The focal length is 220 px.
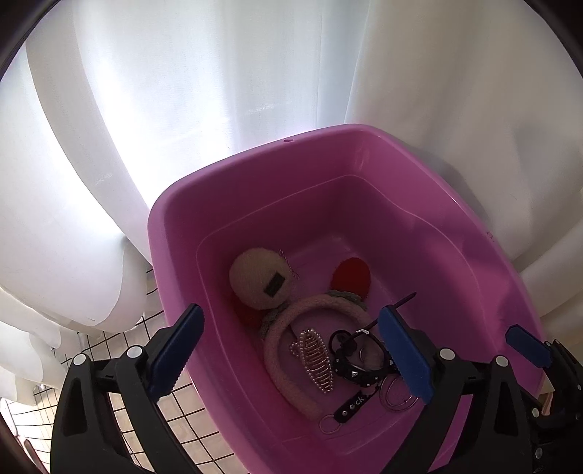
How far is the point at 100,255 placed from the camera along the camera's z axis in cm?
21.6

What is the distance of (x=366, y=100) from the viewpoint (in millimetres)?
202

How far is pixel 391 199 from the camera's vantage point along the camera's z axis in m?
0.249

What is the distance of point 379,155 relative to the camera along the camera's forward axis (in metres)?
0.232

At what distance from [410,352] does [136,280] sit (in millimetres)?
338

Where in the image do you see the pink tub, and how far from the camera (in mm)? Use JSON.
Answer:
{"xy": [419, 233], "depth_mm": 232}

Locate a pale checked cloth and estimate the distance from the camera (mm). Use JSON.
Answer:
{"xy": [190, 412], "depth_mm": 244}

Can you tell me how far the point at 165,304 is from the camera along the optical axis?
0.125 meters

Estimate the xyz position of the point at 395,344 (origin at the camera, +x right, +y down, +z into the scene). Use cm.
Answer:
(4.9, 4.8, 9.0)

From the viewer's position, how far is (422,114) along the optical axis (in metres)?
0.167

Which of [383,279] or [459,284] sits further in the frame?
[383,279]

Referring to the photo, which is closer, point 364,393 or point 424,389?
point 424,389

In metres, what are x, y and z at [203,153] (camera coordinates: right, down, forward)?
(-0.091, -0.094, 0.204)

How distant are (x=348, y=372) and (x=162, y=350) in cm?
27.7

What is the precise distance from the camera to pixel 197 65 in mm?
125

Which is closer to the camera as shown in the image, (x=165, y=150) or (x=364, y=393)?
(x=165, y=150)

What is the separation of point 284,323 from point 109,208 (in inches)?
10.92

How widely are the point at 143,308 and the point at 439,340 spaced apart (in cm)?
44.6

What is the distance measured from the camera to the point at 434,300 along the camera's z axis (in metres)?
0.240
